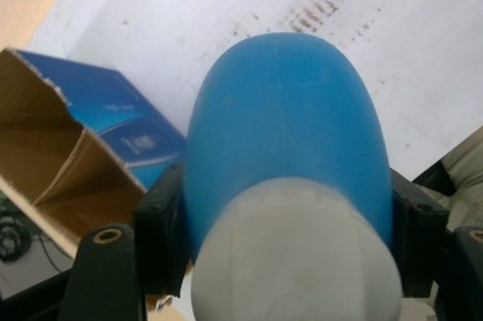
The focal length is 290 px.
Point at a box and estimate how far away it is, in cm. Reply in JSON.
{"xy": [78, 144], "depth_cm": 25.4}
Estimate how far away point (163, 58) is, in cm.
38.6
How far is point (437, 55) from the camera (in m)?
0.341
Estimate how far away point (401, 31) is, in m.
0.341
